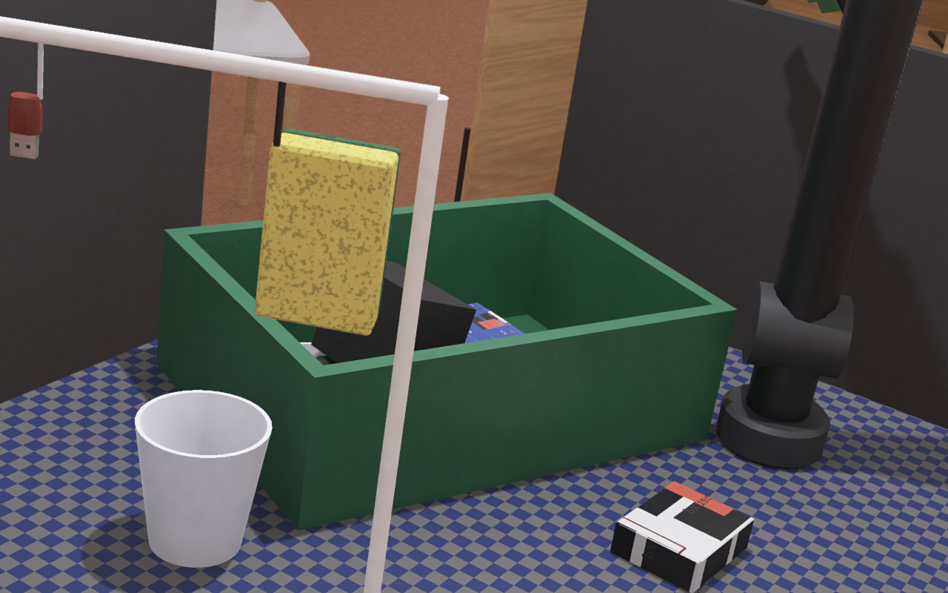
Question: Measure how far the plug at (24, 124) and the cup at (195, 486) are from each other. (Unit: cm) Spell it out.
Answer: Thirty-three centimetres.

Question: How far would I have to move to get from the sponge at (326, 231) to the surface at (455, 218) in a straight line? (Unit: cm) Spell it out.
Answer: Sixty-three centimetres.

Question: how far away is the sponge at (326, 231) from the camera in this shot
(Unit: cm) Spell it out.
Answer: Sixty-nine centimetres.

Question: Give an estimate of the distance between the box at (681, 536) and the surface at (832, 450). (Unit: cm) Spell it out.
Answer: Twenty-six centimetres.

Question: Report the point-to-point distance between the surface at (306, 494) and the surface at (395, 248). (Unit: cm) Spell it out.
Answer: Thirty-three centimetres.

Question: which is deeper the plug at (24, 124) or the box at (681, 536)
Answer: The box.

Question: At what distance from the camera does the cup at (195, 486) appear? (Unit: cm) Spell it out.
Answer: Ninety-four centimetres.

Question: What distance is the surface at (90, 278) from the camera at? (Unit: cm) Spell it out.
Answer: One hundred sixty-five centimetres.

